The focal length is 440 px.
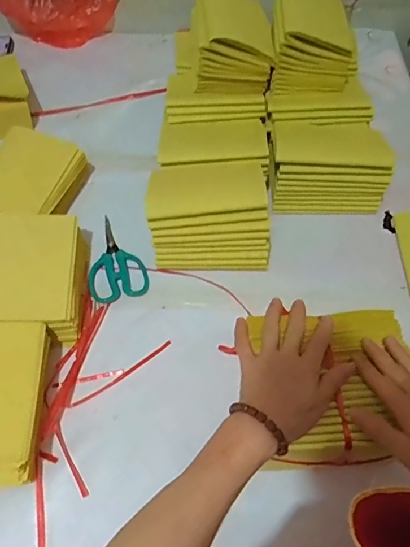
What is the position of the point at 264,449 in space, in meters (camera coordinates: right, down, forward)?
(0.048, 0.143, 0.357)

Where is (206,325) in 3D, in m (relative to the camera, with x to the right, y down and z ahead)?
(0.002, 0.070, 0.585)

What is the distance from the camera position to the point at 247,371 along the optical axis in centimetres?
43.0

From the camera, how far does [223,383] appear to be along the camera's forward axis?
53.6 cm

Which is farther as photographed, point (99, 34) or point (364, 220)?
point (99, 34)

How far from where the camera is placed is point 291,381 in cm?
40.4

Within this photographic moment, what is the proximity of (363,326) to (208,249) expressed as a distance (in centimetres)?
23.8

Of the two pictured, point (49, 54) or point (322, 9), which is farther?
point (49, 54)

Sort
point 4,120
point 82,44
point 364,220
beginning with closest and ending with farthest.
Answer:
point 364,220 → point 4,120 → point 82,44

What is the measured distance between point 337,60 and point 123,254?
453 mm

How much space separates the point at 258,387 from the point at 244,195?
26.3 centimetres

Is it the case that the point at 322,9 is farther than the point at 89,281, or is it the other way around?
the point at 322,9

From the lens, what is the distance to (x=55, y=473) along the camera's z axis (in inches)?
19.76

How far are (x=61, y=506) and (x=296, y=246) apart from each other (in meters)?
0.476

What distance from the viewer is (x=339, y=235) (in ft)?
2.258

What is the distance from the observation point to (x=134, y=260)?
657mm

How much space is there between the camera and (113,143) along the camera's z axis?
0.841m

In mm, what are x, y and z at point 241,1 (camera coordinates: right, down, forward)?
(58, -433, 698)

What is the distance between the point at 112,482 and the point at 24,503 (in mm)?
106

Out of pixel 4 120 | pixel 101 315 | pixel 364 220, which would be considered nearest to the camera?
pixel 101 315

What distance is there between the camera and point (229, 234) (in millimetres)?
592

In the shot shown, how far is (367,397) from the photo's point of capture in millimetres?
419

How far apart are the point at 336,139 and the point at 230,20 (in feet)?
0.867
